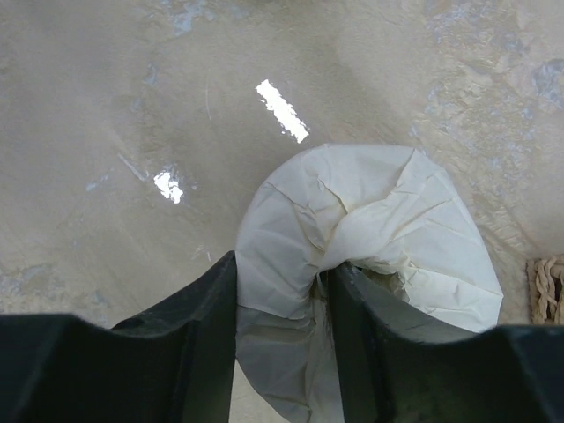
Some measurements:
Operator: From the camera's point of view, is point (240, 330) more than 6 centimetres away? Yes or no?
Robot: yes
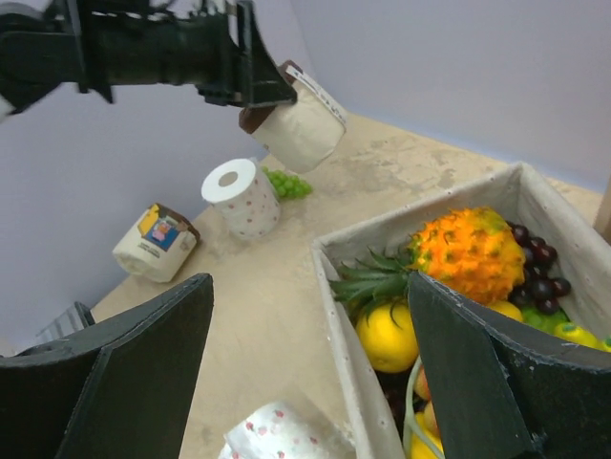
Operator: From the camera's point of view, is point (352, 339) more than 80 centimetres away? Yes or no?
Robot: no
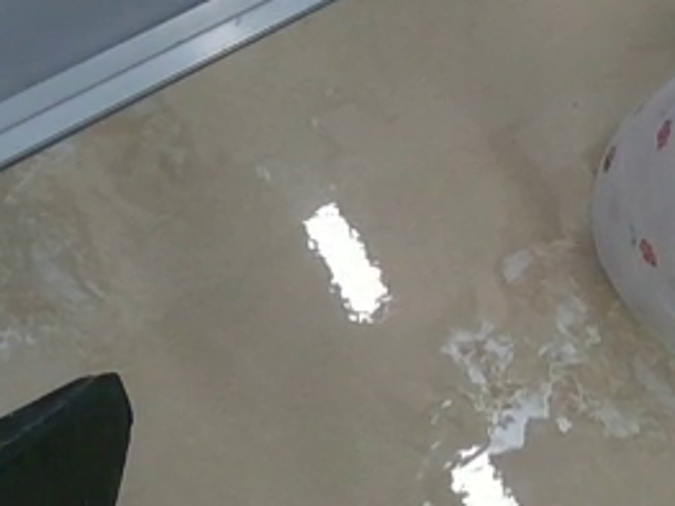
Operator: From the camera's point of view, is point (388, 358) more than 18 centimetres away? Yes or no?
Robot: yes
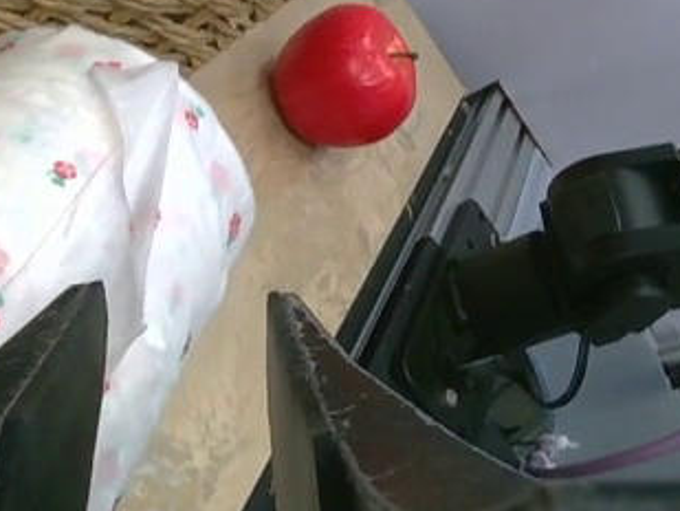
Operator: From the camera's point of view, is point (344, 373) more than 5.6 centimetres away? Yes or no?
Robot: yes
